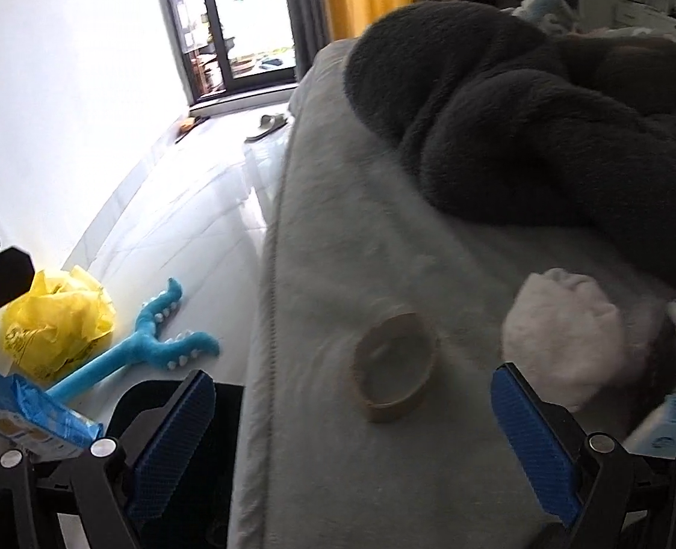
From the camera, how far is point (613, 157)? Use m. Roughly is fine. 0.19
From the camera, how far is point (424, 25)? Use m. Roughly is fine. 0.26
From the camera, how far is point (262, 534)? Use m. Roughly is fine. 0.14
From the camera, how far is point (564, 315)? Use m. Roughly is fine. 0.15
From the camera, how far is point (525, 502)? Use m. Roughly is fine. 0.13
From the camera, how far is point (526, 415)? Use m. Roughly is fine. 0.08
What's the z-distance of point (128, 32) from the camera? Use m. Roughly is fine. 1.27
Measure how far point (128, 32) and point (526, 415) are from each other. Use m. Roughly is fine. 1.98
